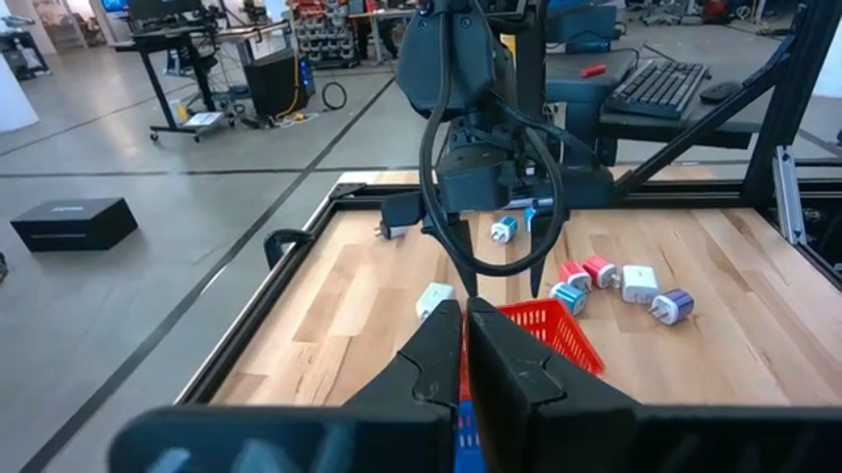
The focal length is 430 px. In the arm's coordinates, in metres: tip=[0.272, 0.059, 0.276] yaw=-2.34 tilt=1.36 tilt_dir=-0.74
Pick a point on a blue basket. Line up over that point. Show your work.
Blue basket: pixel (469, 453)
Going straight down, the gripper lands: below the image
Offset right in the image ≈ -0.002 m
Offset up in the image ≈ 0.140 m
Image right, in the arm's axes = (cos(yaw), sin(yaw)) = (cos(-2.34), sin(-2.34)) = (-0.696, -0.718)
Image up, in the arm's axes = (-sin(yaw), cos(yaw)) = (0.718, -0.696)
Move = offset right · image right + offset up · image up = -0.002 · (-0.696, -0.718) + 0.140 · (0.718, -0.696) = (0.102, -0.096) m
New position = tip + move = (0.272, 0.059) + (0.102, -0.096) = (0.374, -0.037) m
Length of the move = √(0.102² + (-0.096)²) = 0.140 m
Lined up before the move (within 0.02 m)? 0.140 ≥ 0.02, so no
